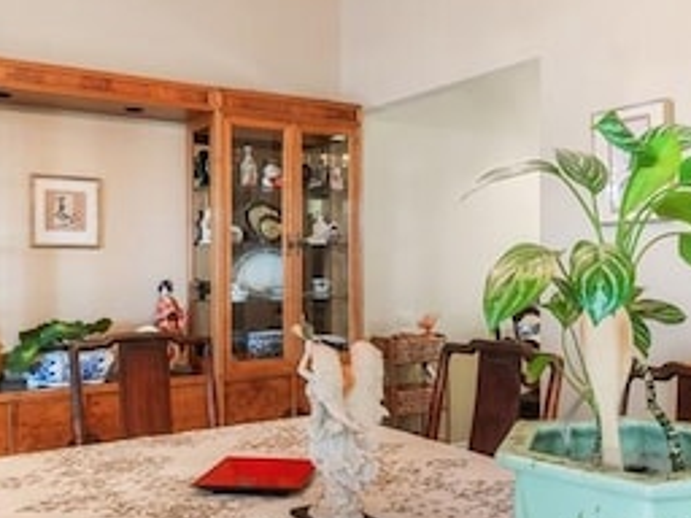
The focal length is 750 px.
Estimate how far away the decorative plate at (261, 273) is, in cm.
375.8
